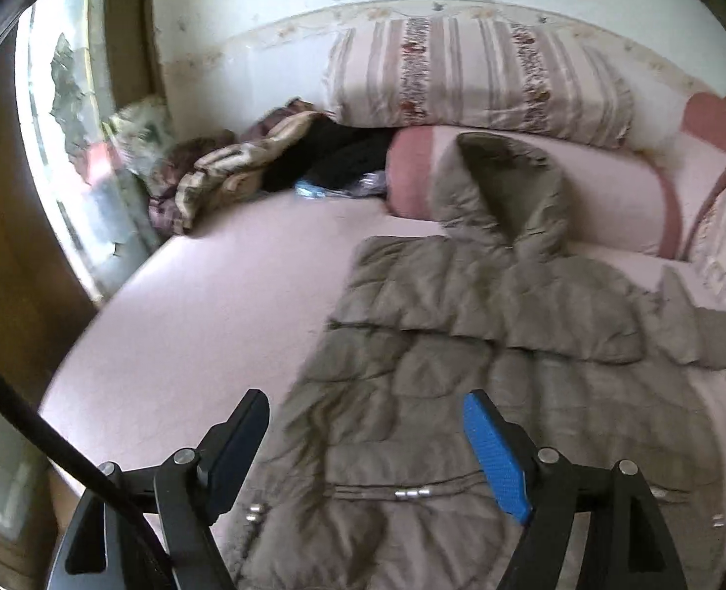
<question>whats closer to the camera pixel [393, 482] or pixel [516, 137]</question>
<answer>Pixel [393, 482].</answer>
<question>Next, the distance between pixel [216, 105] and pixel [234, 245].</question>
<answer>Roughly 69.8 cm.</answer>
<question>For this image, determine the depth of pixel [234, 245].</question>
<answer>Roughly 59.2 cm.</answer>
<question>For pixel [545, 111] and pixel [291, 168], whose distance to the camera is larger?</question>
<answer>Pixel [291, 168].</answer>
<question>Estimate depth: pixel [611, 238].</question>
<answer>Roughly 53.8 cm.</answer>
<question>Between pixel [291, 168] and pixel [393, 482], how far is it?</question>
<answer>Roughly 78.4 cm.</answer>
